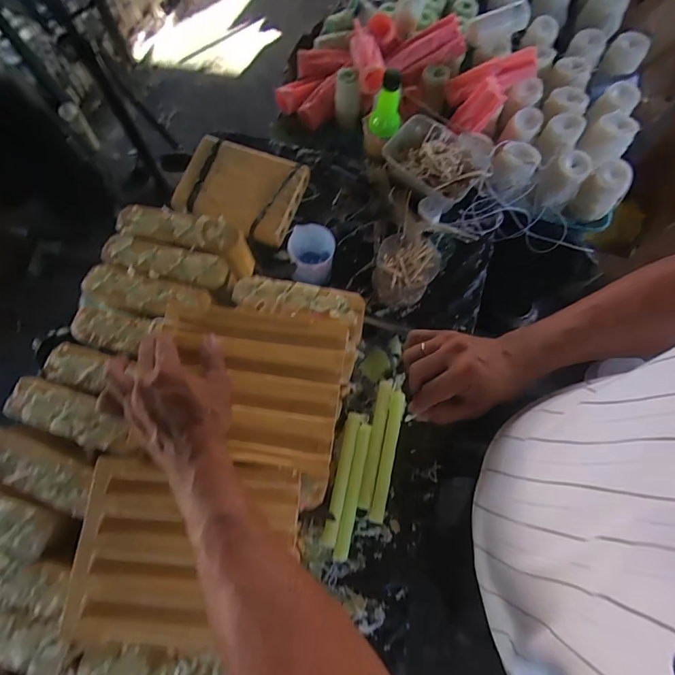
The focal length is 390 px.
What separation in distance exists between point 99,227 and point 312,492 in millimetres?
2038

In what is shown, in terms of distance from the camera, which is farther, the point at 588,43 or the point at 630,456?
the point at 588,43

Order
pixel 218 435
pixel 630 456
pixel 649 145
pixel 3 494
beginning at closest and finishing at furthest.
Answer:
pixel 630 456 < pixel 218 435 < pixel 3 494 < pixel 649 145

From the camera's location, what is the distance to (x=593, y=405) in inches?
11.43

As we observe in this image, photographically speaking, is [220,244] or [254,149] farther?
[254,149]

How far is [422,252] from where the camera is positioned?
2.056 ft

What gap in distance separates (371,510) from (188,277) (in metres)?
0.436

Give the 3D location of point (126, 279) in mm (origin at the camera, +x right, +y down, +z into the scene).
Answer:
(-271, -75, 501)

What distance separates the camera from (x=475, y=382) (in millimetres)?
383

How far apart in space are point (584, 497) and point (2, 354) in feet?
6.923

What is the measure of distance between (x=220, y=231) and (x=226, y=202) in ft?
0.823

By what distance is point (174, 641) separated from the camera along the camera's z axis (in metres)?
0.368

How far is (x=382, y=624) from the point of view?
56.6cm

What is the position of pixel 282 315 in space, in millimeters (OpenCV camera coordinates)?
(-63, -26, 449)

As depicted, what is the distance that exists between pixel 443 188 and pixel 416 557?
2.012 ft

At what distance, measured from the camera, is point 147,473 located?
40.8cm

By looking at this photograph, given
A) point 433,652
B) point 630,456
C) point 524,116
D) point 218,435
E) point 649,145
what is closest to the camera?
point 630,456

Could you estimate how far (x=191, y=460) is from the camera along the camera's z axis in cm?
35.7

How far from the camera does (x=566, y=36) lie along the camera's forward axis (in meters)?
0.797

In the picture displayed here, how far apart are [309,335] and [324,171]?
0.469 m

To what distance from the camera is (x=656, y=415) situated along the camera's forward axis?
0.237m

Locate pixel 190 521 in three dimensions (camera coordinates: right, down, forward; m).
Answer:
(-0.123, 0.154, 0.325)

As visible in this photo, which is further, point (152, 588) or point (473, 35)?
point (473, 35)
